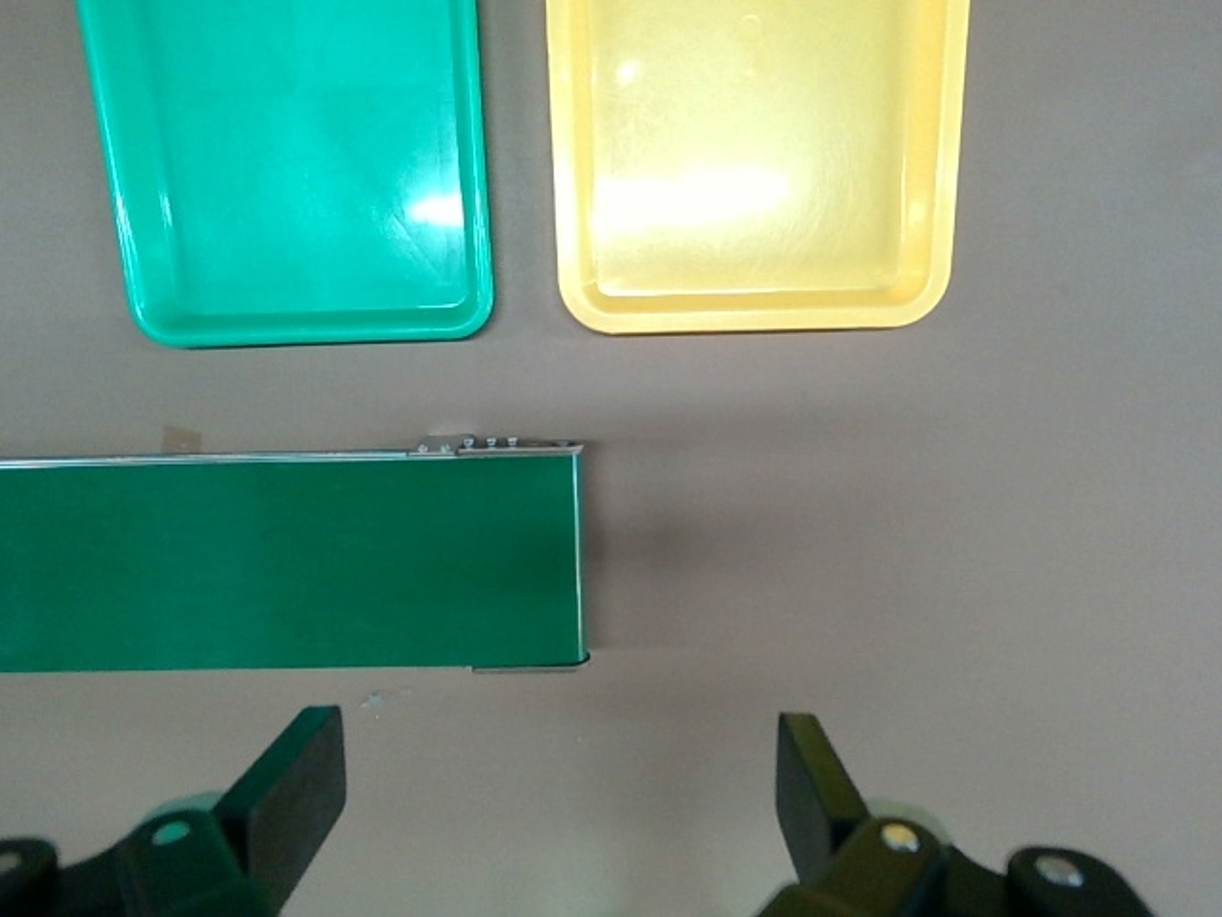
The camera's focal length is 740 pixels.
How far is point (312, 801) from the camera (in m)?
0.134
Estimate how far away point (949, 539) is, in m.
0.567
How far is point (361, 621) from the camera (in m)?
0.508
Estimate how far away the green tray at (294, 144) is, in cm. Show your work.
Physical size ≈ 25.1 cm
Edge pixels: (109, 174), (483, 163)
Apparent size = √((483 − 109)² + (174 − 163)²) = 374 px
Distance = focal length × physical size ÷ apparent size = 740 × 25.1 ÷ 374 = 49.7 cm
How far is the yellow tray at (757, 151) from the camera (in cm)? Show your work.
Physical size ≈ 26.4 cm
Edge pixels: (556, 166), (957, 166)
Apparent size = 957 − 556 = 401 px
Distance = focal length × physical size ÷ apparent size = 740 × 26.4 ÷ 401 = 48.7 cm
